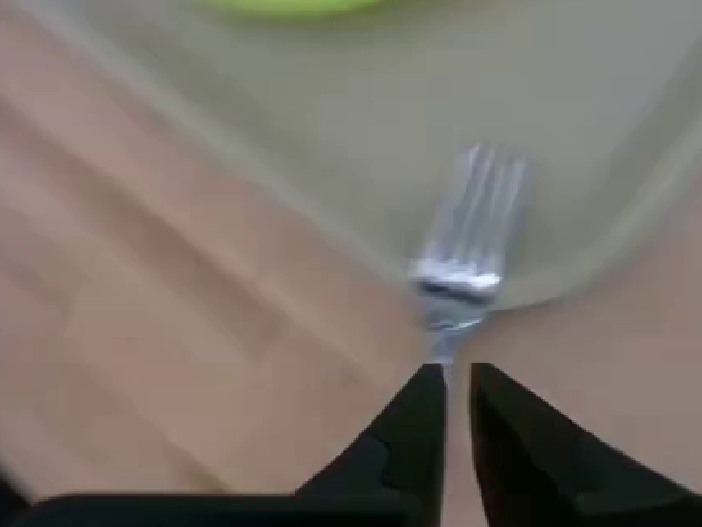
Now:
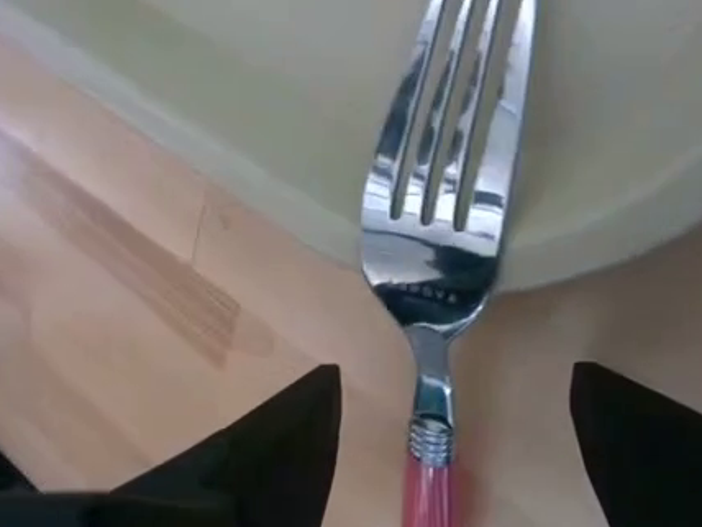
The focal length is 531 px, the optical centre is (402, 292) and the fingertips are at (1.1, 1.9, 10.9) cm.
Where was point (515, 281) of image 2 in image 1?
[504, 303]
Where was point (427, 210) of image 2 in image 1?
[463, 260]
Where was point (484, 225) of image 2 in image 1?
[494, 272]
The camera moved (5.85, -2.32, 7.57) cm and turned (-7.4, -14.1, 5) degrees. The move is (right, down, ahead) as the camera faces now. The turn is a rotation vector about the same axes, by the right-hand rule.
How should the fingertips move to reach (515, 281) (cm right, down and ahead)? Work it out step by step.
In image 1: (504, 303)
Lens distortion: small
Without the rotation = (504, 303) rotated by (7.4, 14.1, -5) degrees = (648, 216)
Parallax in x = 648 − 515 = 133 px
Pixels from centre = 648 − 402 = 246 px
Depth = (focal length × move right − pixels from centre × move ahead) ÷ parallax = (531 × 5.85 − 246 × 7.57) ÷ 133 = (3106.35 − 1862.22) ÷ 133 = 1244.13 ÷ 133 = 9.4 cm
Right of the camera = (x − centre x) × depth ÷ focal length = (515 − 402) × 9.4 ÷ 531 = 2.0 cm
Down from the camera = (y − centre y) × depth ÷ focal length = (281 − 292) × 9.4 ÷ 531 = -0.2 cm
From the fingertips = (right, down, depth) − fingertips = (2.0, -0.2, 9.4) − (1.1, 1.9, 10.9) = (0.9, -2.1, -1.5) cm
Is that point where the fingertips would close? no
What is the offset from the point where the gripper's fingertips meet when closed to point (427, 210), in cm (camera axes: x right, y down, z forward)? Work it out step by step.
In image 1: (463, 260)
Lens distortion: small
Without the rotation = (463, 260) rotated by (7.4, 14.1, -5) degrees = (598, 174)
Parallax in x = 598 − 427 = 171 px
Pixels from centre = 598 − 402 = 196 px
Depth = (focal length × move right − pixels from centre × move ahead) ÷ parallax = (531 × 5.85 − 196 × 7.57) ÷ 171 = (3106.35 − 1483.72) ÷ 171 = 1622.63 ÷ 171 = 9.5 cm
Right of the camera = (x − centre x) × depth ÷ focal length = (427 − 402) × 9.5 ÷ 531 = 0.4 cm
Down from the camera = (y − centre y) × depth ÷ focal length = (210 − 292) × 9.5 ÷ 531 = -1.5 cm
From the fingertips = (right, down, depth) − fingertips = (0.4, -1.5, 9.5) − (1.1, 1.9, 10.9) = (-0.7, -3.4, -1.4) cm
Is that point where the fingertips would close? no
